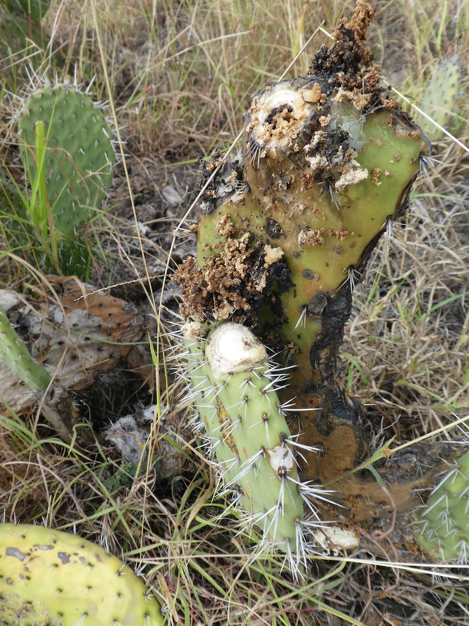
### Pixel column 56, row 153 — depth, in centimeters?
~70.9 centimeters.

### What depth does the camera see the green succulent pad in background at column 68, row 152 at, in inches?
~28.3 inches.

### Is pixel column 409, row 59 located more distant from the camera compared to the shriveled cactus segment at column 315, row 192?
Yes.

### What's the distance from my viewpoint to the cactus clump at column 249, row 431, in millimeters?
~391 millimeters.

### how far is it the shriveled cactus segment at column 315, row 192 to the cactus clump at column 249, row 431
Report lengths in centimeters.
~17.3 centimeters.

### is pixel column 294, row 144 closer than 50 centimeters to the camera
Yes.

